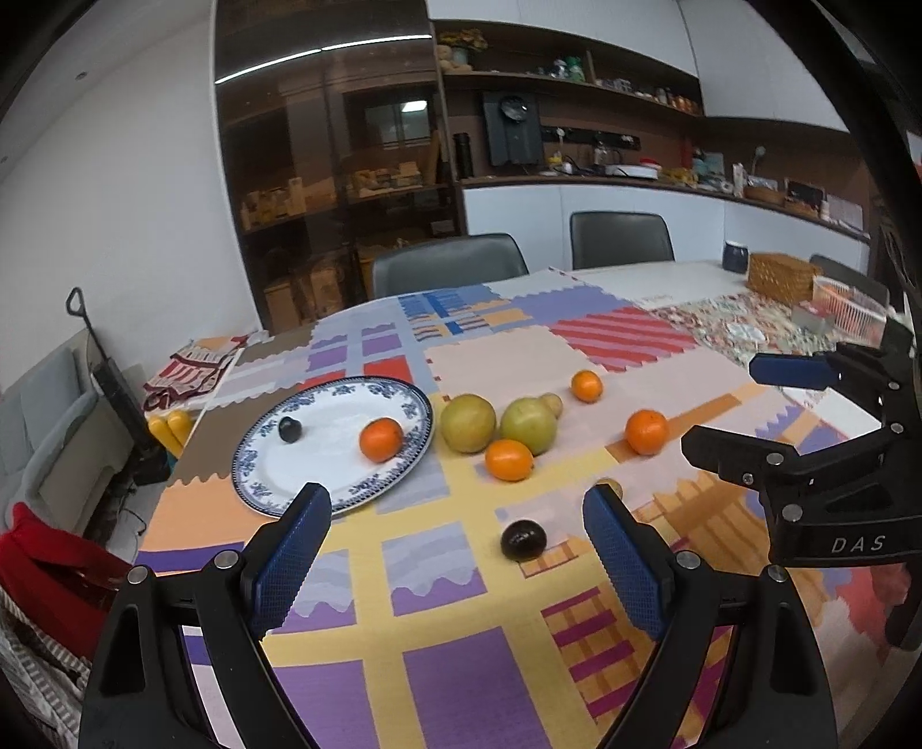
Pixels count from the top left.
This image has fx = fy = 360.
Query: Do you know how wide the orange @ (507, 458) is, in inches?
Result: 1.5 inches
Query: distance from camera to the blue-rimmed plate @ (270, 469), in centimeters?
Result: 31.5 centimeters
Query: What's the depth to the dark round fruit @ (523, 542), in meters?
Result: 0.204 meters
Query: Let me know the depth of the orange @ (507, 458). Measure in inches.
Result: 10.4 inches
